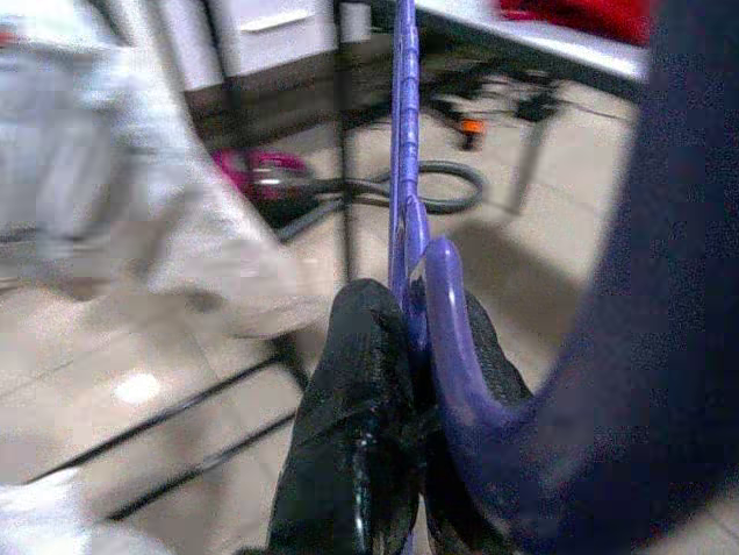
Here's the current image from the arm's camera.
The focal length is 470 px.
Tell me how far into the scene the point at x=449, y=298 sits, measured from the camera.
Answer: About 6.7 cm
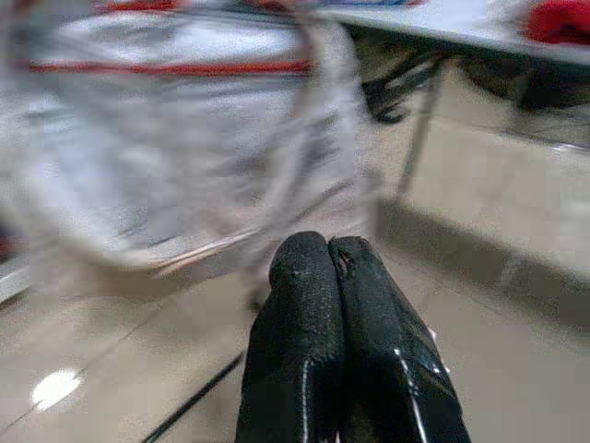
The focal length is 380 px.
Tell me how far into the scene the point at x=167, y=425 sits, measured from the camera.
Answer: About 76.9 cm
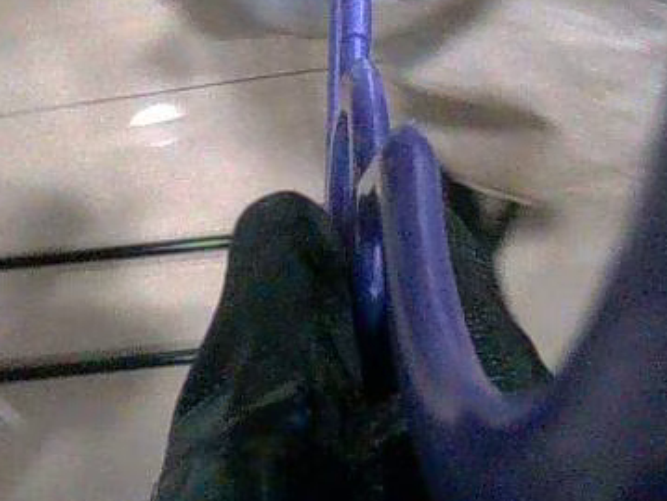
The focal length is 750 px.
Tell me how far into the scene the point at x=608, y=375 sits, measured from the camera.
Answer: About 6.4 cm
